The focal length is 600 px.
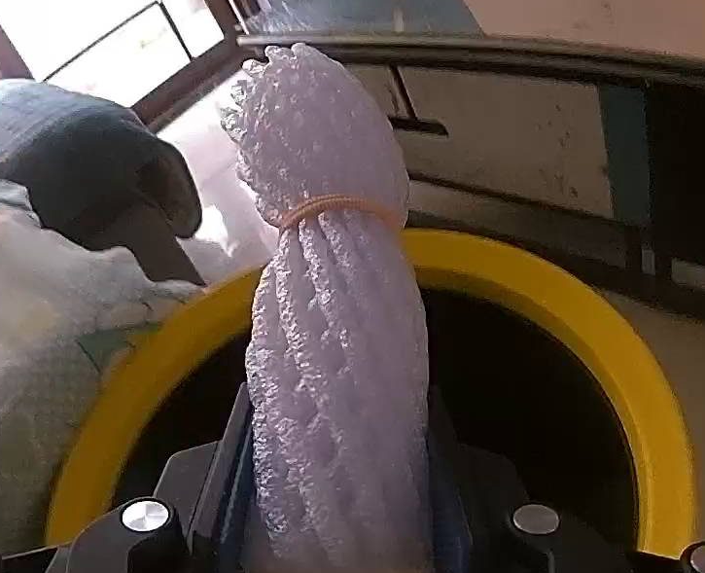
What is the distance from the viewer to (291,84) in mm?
150

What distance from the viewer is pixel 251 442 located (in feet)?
0.34

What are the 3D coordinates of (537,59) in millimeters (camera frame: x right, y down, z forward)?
(200, -241, 587)

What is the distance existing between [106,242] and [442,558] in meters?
0.95

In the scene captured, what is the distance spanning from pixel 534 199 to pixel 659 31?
32.2 centimetres

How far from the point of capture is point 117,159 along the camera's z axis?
0.88 m

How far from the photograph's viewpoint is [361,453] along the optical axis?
9.2cm

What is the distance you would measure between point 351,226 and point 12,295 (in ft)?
0.89

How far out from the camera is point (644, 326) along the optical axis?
785mm

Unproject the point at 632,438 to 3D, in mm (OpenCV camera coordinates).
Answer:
(106, 58, 204)

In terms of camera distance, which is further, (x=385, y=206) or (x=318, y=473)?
(x=385, y=206)

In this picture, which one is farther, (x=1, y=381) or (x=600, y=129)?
(x=600, y=129)

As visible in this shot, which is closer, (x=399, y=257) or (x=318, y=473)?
(x=318, y=473)

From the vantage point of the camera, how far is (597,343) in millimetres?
228

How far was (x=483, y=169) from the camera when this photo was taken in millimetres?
812

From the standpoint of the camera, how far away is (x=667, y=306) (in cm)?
75.9

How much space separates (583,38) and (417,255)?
0.41 m
